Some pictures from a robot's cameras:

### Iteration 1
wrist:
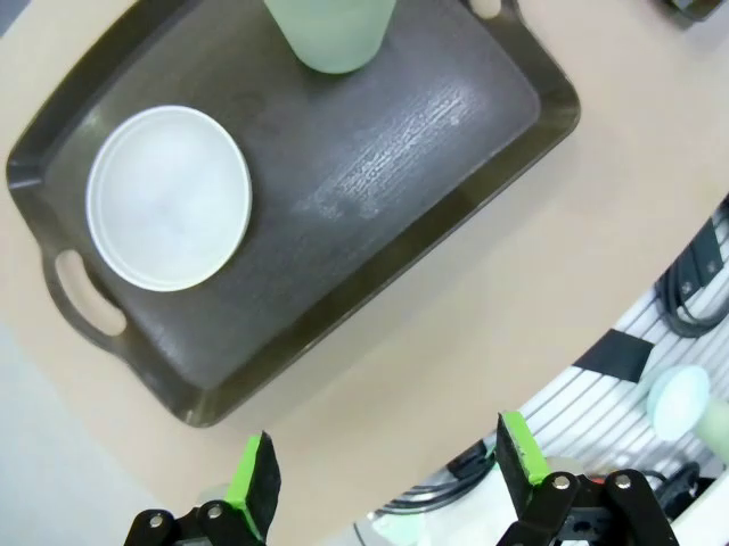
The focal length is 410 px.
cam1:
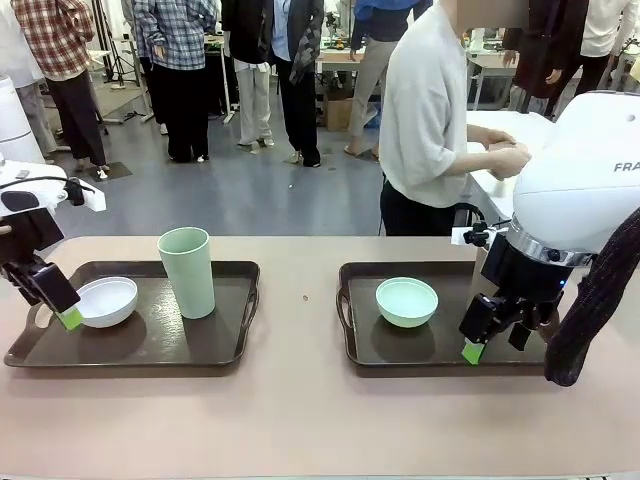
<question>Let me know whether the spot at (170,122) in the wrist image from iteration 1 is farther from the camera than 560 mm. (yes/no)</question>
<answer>no</answer>

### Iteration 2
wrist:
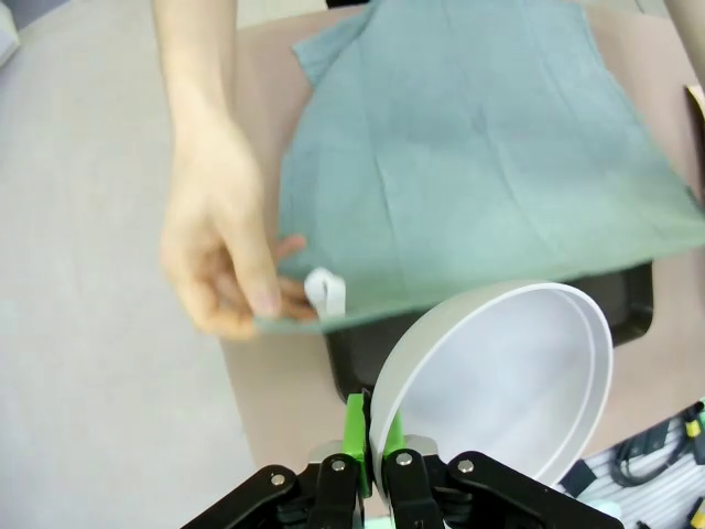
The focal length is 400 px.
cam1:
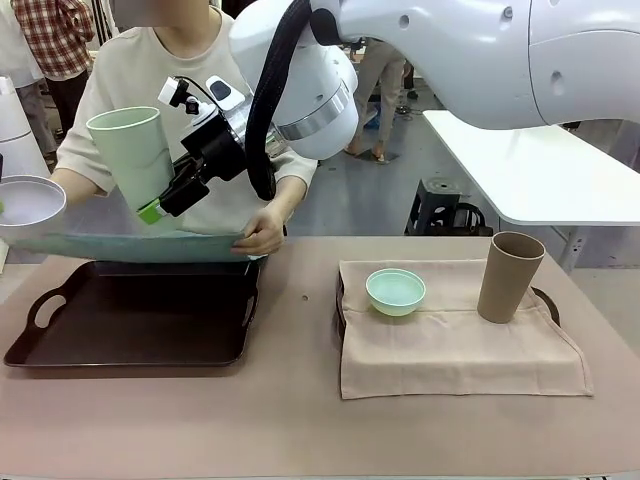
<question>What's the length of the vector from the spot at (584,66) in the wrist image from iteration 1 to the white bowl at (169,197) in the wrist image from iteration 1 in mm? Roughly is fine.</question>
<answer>346 mm</answer>
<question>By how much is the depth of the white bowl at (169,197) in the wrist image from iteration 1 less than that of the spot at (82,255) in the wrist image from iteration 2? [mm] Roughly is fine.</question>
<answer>766 mm</answer>
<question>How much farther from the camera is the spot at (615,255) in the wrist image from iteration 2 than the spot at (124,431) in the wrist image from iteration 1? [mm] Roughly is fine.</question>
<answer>106 mm</answer>
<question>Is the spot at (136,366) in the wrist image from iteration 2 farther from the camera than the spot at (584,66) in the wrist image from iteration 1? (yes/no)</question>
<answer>yes</answer>
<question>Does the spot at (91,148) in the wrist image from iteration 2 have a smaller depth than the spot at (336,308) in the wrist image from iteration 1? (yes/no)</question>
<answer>no</answer>
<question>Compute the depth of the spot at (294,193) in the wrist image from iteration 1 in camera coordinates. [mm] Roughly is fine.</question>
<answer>271 mm</answer>
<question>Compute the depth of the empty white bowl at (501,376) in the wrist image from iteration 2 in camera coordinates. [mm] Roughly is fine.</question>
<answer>168 mm</answer>
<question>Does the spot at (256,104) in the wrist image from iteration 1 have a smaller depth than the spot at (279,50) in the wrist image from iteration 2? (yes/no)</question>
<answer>yes</answer>
